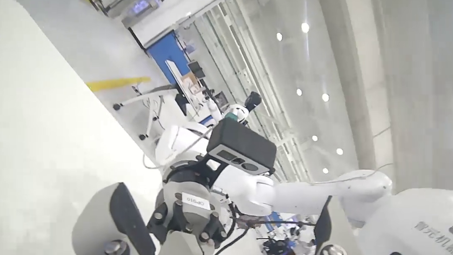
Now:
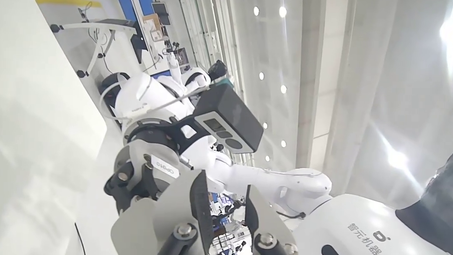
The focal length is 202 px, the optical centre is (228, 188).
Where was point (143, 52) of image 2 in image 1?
[187, 105]
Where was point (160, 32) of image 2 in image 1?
[197, 85]
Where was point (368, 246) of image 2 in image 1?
[444, 246]
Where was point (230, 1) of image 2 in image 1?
[253, 37]
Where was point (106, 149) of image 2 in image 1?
hidden
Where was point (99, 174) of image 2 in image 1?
hidden
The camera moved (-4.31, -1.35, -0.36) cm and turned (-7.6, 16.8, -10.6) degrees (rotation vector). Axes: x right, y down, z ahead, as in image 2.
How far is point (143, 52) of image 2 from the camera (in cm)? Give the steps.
Match in image 1: (187, 105)
Lens distortion: too large to triangulate
Depth ≈ 203.9 cm
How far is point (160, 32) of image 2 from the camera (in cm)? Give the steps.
Match in image 1: (197, 85)
Lens distortion: too large to triangulate
Depth ≈ 201.4 cm
